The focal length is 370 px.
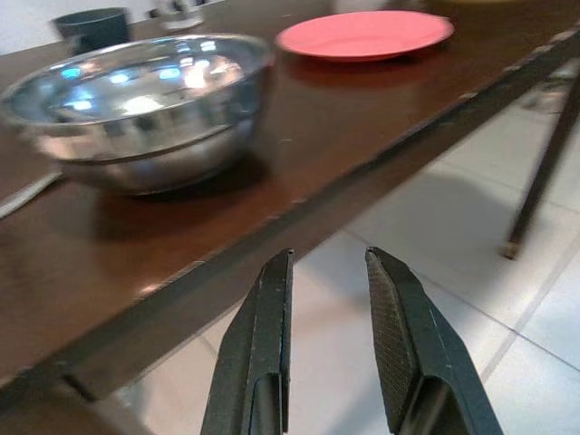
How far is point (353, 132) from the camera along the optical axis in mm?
274

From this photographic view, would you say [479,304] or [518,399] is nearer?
[518,399]

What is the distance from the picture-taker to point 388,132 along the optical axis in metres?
0.271

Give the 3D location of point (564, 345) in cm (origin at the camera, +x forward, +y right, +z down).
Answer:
(80.0, 60.0, 29.1)

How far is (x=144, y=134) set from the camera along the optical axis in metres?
0.182

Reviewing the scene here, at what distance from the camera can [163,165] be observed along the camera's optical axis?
0.199 m

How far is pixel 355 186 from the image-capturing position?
9.55 inches

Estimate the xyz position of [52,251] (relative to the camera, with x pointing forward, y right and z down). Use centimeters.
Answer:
(20.7, -13.6, 2.2)

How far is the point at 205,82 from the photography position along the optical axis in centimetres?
26.5

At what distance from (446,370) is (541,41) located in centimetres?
44.6

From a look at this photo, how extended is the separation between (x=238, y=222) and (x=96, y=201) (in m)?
0.104

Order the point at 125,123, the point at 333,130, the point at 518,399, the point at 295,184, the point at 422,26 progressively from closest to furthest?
the point at 125,123, the point at 295,184, the point at 333,130, the point at 422,26, the point at 518,399

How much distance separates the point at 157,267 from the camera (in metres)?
0.186

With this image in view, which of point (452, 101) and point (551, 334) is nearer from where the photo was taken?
point (452, 101)

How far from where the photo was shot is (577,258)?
3.193 ft

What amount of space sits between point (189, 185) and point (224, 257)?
64 millimetres

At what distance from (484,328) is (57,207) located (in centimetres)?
91.0

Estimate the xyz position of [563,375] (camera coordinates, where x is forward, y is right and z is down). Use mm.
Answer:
(752, 561, 335)

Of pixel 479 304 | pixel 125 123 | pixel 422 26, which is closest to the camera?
pixel 125 123

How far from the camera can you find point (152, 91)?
0.868ft

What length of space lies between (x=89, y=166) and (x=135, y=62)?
11.3 cm

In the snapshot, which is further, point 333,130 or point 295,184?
point 333,130

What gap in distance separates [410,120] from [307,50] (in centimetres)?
19.6
